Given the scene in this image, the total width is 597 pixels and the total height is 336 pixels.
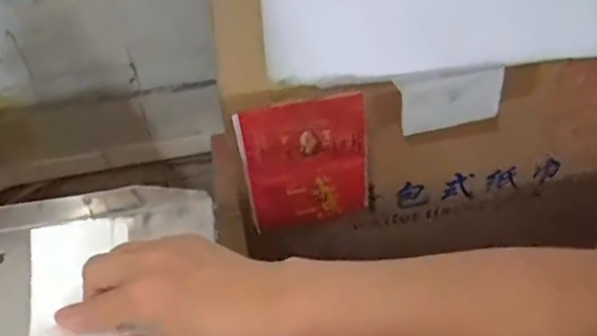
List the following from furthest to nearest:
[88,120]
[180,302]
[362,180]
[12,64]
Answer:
[88,120]
[12,64]
[362,180]
[180,302]

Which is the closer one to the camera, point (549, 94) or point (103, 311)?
point (103, 311)

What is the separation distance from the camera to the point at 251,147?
60.8 cm

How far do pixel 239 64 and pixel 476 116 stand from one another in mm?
255

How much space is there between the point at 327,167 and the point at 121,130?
532mm

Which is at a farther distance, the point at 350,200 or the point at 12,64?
the point at 12,64

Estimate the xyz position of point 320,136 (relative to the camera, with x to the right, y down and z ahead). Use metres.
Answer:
(0.022, -0.031, 0.614)

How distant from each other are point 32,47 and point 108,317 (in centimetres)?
63.4

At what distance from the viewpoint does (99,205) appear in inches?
22.49

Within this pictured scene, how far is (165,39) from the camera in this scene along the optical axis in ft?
3.064

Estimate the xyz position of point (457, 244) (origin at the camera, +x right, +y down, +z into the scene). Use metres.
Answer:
(0.210, 0.101, 0.830)

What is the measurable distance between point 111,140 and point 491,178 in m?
0.635

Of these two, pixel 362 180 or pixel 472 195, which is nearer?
pixel 362 180

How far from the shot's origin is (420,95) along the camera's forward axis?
1.967ft

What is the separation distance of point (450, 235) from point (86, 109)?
0.600 meters

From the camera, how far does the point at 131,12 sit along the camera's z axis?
0.895m

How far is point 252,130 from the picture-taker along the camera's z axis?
0.598m

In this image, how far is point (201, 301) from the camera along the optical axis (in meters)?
0.381

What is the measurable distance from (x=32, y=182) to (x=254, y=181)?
0.573 m

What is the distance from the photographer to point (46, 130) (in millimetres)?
1010

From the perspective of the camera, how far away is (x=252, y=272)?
15.33 inches

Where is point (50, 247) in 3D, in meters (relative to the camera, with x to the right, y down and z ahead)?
(-0.175, 0.056, 0.446)

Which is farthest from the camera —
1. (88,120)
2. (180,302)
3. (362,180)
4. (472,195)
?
(88,120)
